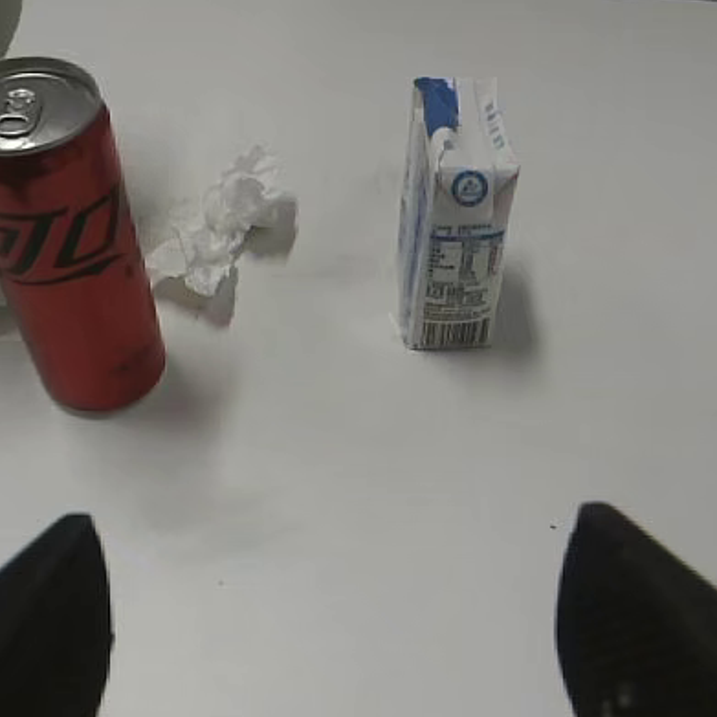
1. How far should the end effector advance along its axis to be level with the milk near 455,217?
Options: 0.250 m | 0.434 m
0.250 m
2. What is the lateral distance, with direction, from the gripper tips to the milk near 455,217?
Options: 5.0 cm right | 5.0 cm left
5.0 cm right
